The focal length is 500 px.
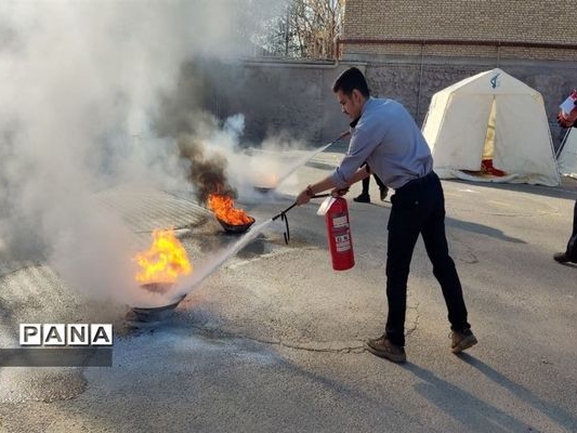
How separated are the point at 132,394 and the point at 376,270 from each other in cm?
288

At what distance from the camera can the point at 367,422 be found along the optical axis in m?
2.67

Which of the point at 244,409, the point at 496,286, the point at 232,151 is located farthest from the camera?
the point at 232,151

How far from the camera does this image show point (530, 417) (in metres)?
2.78

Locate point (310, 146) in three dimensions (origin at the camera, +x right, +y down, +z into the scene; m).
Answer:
(0.69, -2.23, 16.12)

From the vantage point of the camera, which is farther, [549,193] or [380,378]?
[549,193]

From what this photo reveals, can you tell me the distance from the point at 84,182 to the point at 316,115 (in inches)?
445

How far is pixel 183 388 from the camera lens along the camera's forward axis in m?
2.90

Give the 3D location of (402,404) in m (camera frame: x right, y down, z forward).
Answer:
(0.64, 1.05, 2.84)

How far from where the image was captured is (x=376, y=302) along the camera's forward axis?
4236 millimetres

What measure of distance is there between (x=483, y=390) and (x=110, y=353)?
2316 mm

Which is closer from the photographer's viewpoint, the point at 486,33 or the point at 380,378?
the point at 380,378

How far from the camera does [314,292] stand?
4.41 metres

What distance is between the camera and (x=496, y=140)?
1070 cm

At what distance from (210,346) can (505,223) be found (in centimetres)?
535

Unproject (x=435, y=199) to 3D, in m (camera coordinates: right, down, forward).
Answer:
(0.93, -0.11, 3.19)

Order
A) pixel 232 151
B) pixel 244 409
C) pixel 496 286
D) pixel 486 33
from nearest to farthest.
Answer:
pixel 244 409 < pixel 496 286 < pixel 232 151 < pixel 486 33

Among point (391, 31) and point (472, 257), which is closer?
point (472, 257)

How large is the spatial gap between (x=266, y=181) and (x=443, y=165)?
4.28 metres

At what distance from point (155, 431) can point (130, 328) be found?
1159mm

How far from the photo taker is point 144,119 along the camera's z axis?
8.43 metres

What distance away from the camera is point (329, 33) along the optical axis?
24.5 metres

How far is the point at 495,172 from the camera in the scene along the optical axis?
35.6 feet
